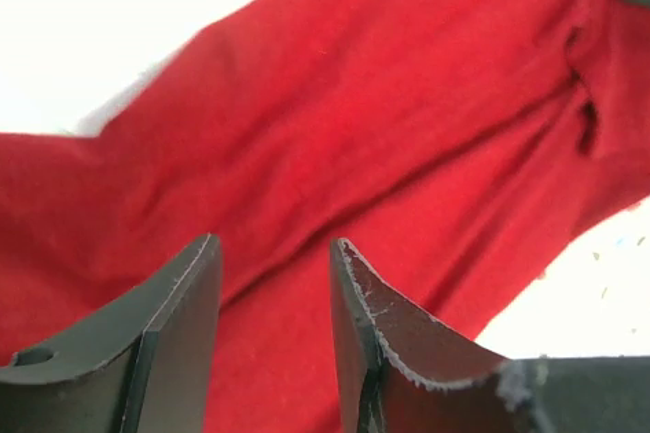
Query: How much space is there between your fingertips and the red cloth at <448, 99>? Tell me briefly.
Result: Straight-line range from the fingertips to the red cloth at <448, 99>: 16.5 cm.
